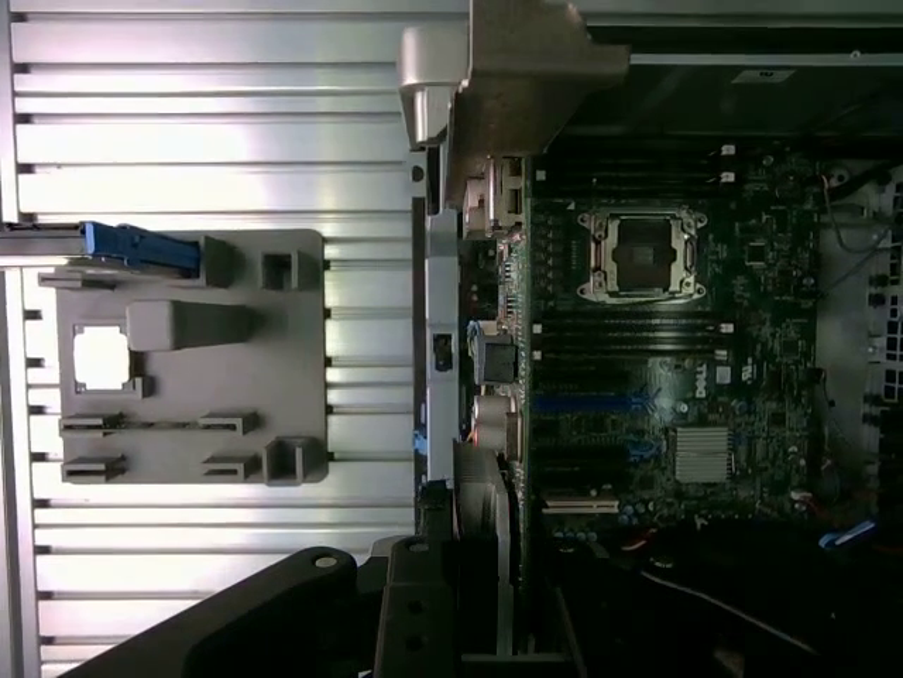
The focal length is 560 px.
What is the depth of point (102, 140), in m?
0.453
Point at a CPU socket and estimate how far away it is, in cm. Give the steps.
Pixel: (641, 246)
Edges: (590, 255), (696, 255)
Size in the image = 696 - 590 = 106 px
Real size ≈ 8.4 cm
Distance = focal length · real size / size in the image = 560 · 8.4 / 106 = 44.4 cm
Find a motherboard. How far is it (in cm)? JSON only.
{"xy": [659, 271], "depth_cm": 43.5}
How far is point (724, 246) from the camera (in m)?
0.437
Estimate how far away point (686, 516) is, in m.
0.449
